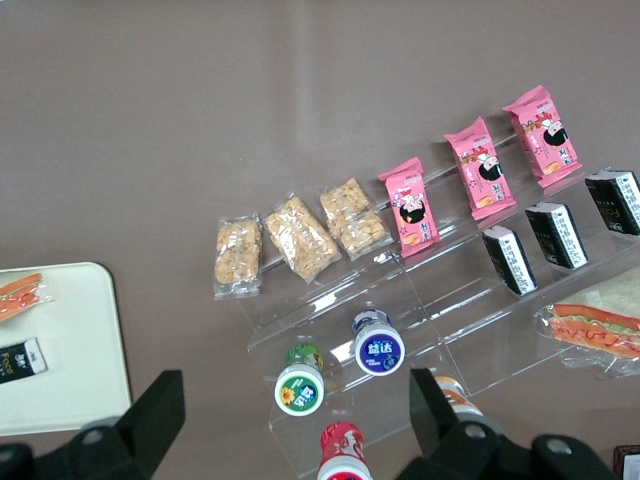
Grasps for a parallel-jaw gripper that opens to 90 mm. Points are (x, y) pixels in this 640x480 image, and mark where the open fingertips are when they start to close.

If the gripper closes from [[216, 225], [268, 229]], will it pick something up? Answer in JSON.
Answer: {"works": false, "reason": "off_balance"}

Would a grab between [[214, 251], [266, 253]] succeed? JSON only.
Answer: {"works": true}

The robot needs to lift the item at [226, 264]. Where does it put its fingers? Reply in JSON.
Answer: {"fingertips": [[211, 257], [268, 256]]}

